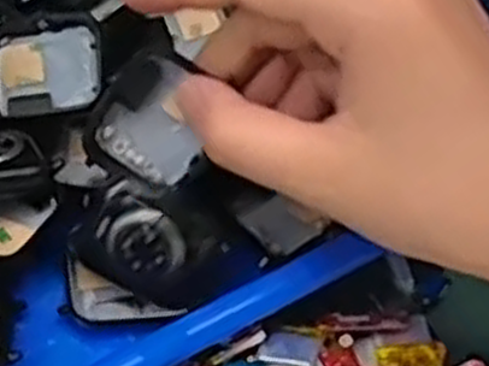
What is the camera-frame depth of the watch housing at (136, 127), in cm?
29.8
